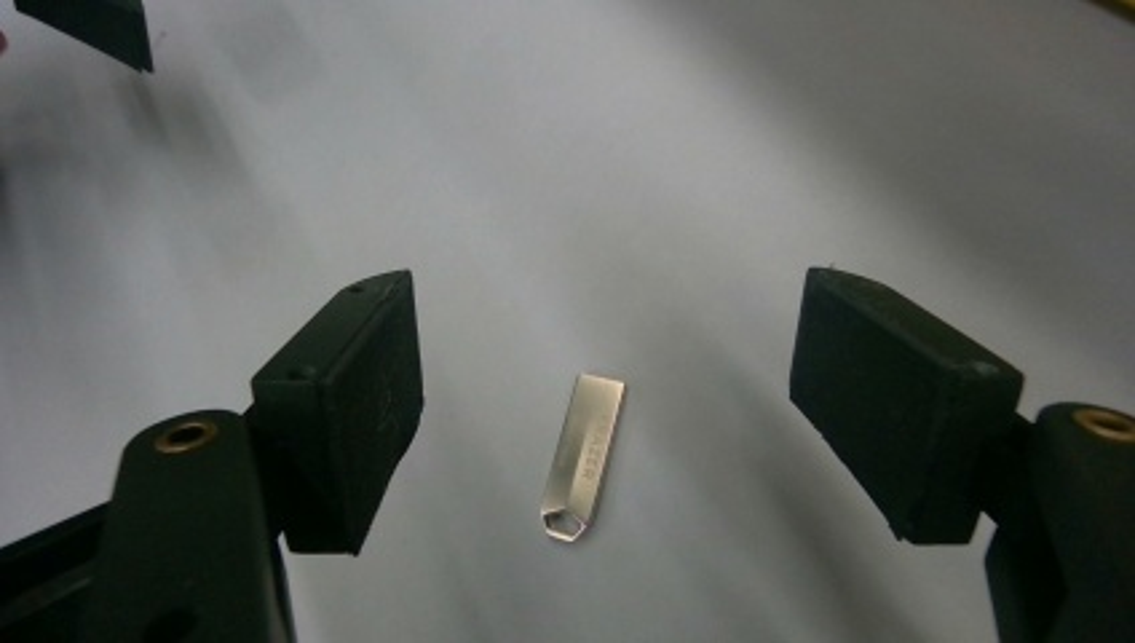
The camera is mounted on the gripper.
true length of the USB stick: 3.8 cm
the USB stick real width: 1.2 cm
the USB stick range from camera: 13.8 cm
